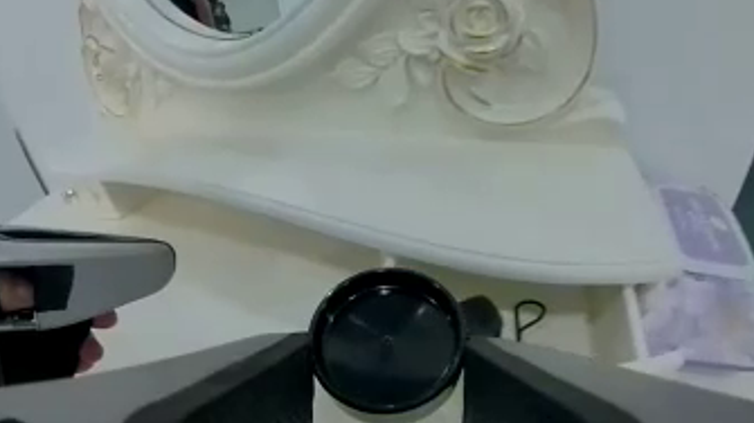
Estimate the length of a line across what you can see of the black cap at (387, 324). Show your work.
True size ≈ 4.1 cm
Edge pixels: (387, 268), (387, 415)
Size in the image = 415 − 268 = 147 px
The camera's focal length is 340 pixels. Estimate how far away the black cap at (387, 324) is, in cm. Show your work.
Depth = focal length × true size / size in the image = 340 × 4.1 / 147 = 9.5 cm
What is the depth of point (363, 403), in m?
0.080
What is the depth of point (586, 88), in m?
0.220
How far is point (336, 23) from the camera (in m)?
0.254
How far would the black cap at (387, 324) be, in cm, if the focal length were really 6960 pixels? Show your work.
Depth = focal length × true size / size in the image = 6960 × 4.1 / 147 = 194.1 cm
